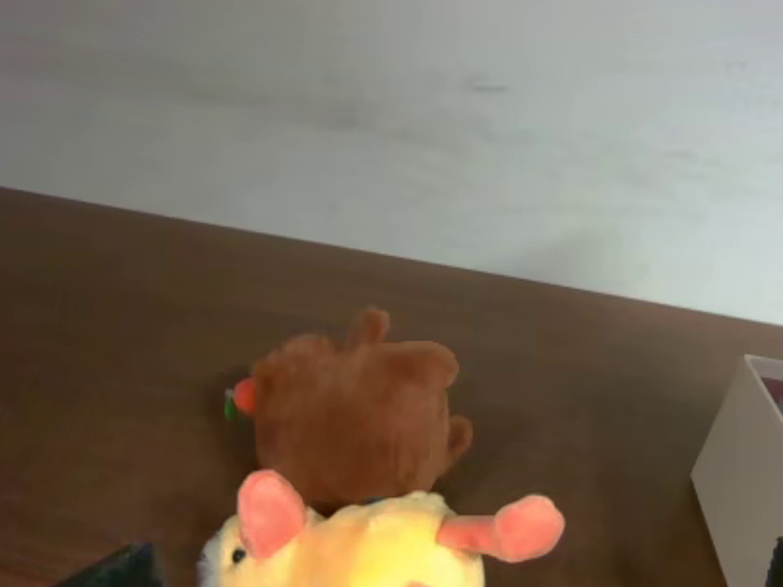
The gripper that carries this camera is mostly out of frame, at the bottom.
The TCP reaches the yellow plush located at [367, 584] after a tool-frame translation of four centimetres to the left, ten centimetres down and nine centimetres forward.
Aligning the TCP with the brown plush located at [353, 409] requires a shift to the left.
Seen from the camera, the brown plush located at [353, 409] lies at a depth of twenty-nine centimetres.
